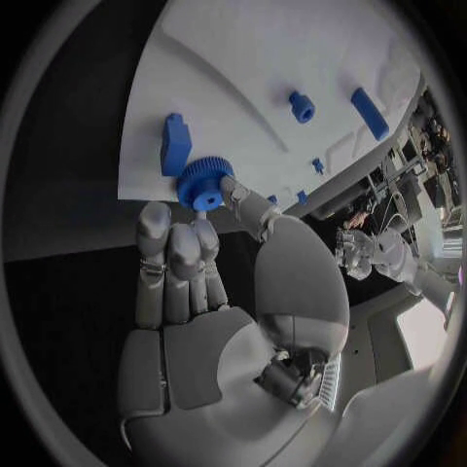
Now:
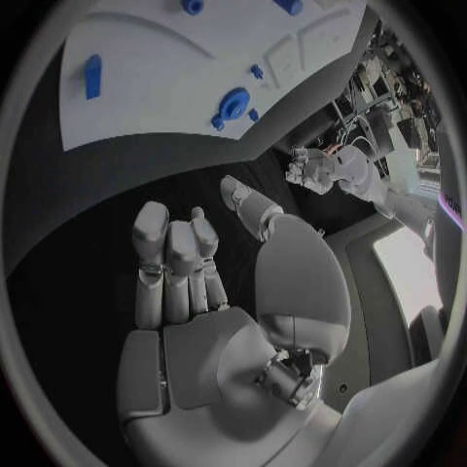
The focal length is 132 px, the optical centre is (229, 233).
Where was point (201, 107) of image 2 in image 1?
[261, 190]
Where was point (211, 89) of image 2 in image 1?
[275, 176]
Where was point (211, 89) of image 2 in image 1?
[275, 177]
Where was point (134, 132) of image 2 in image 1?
hidden
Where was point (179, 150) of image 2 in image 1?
[228, 219]
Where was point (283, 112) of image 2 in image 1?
[325, 189]
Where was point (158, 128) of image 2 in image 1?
hidden
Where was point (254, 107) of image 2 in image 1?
[303, 189]
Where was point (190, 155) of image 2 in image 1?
[236, 223]
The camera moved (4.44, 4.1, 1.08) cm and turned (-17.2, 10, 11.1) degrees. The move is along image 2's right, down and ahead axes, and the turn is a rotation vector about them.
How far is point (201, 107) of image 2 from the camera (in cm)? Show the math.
In image 1: (261, 190)
Lens distortion: too large to triangulate
Estimated depth: about 16.9 cm
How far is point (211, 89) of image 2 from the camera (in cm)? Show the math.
In image 1: (275, 177)
Lens distortion: too large to triangulate
Estimated depth: about 14.5 cm
